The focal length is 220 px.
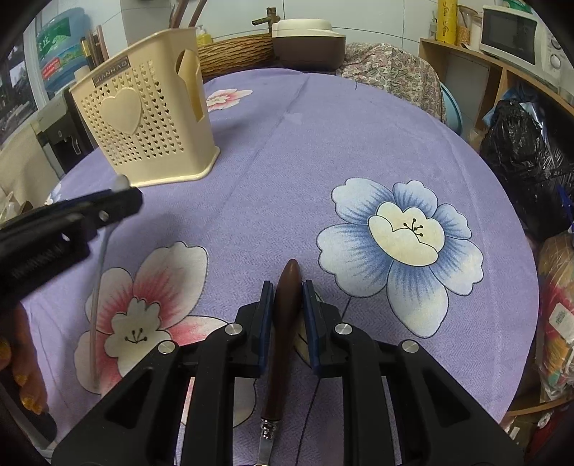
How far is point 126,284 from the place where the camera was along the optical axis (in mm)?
140

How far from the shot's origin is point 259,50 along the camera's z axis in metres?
0.578

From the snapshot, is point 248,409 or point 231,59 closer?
point 248,409

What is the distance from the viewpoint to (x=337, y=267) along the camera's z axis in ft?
0.461

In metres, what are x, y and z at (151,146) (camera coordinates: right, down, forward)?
(-0.136, -0.085, 0.178)

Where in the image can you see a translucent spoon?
(98, 272)

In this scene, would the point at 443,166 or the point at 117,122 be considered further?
the point at 443,166

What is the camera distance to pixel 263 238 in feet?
0.523

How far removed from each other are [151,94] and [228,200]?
12.2 centimetres

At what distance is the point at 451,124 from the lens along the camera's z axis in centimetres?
67.5

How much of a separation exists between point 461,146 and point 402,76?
0.490 meters

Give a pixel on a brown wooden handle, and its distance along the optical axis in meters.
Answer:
(287,298), 0.116 meters

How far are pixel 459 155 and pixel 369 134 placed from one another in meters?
0.131

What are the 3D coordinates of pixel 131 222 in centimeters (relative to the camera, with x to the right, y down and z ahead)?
(-15.7, -1.0, 18.3)

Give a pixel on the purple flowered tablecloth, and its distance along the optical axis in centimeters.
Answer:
(323,143), 23.4 centimeters

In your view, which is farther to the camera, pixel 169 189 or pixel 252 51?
pixel 252 51

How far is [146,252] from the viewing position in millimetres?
159

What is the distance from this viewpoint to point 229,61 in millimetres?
572

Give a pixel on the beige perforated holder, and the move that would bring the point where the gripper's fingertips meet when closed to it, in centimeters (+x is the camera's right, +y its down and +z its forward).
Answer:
(143,118), offset (-13.4, -14.1, 2.3)

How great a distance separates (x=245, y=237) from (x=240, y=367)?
107mm

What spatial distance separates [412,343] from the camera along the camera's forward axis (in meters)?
0.063
